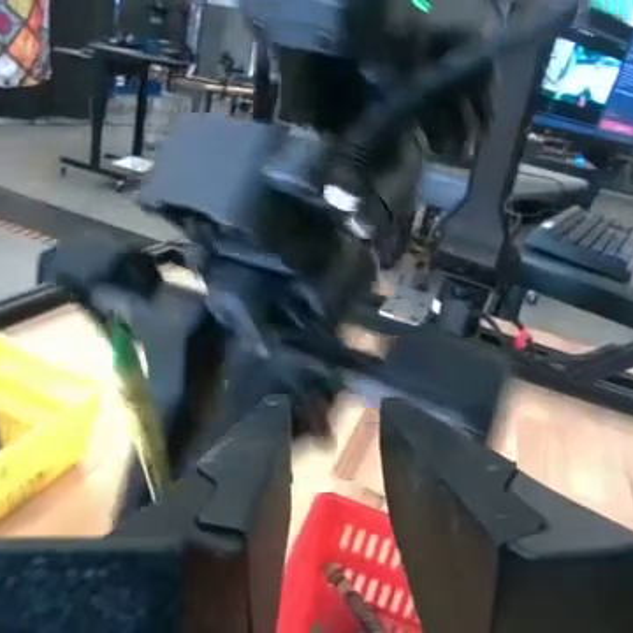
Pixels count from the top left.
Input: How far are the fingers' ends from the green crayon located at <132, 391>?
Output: 0.110 meters
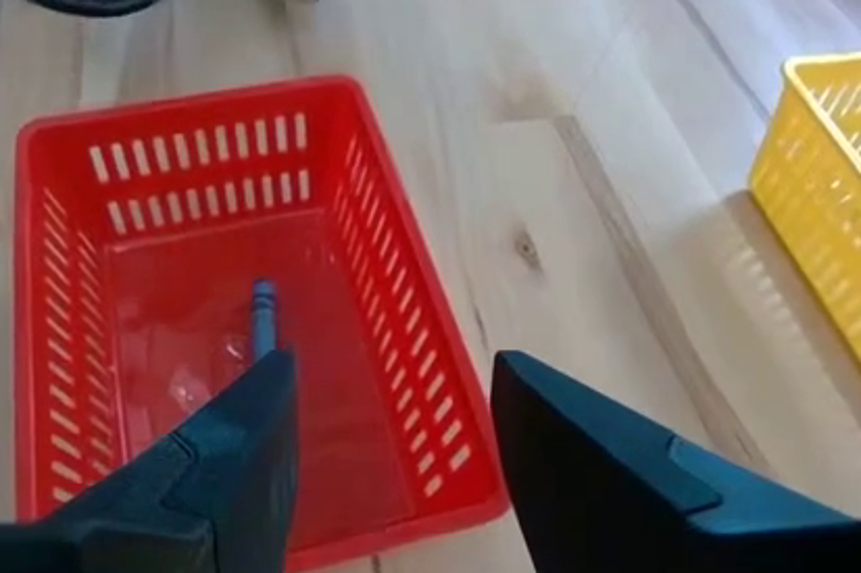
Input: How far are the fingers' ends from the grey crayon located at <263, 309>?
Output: 0.131 meters
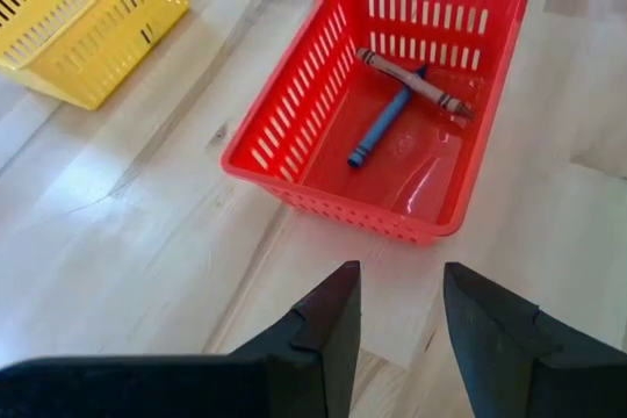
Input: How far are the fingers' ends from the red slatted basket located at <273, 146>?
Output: 0.122 meters
